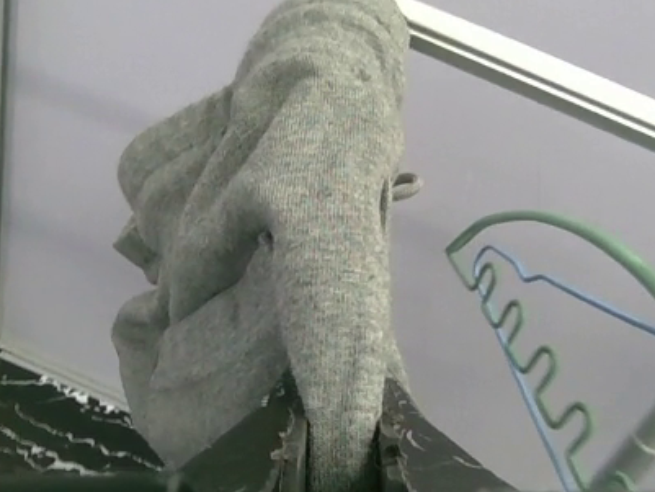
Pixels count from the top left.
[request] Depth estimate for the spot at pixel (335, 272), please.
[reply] 119 mm
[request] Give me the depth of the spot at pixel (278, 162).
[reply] 140 mm
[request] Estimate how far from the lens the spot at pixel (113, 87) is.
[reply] 635 mm
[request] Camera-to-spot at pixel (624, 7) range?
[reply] 492 mm
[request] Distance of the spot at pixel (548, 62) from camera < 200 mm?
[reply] Nope
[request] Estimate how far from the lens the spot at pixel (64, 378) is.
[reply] 755 mm
